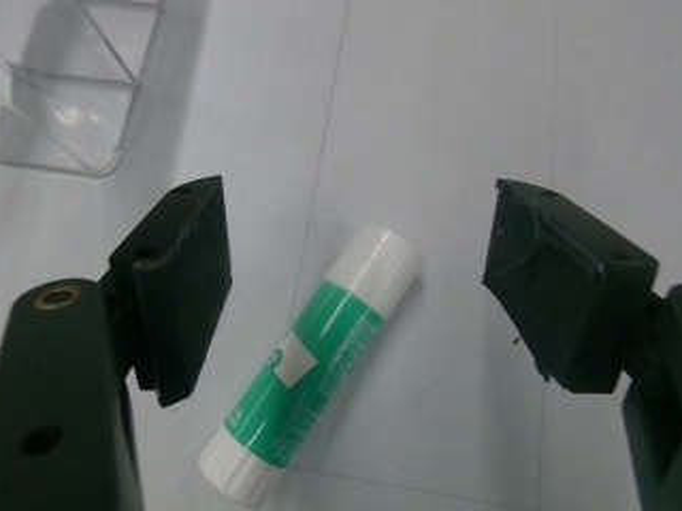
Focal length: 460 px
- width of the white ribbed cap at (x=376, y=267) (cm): 2.3
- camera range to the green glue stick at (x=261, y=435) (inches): 5.5
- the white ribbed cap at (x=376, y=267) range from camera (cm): 15.1
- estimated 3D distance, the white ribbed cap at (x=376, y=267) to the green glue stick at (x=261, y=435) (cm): 6.3
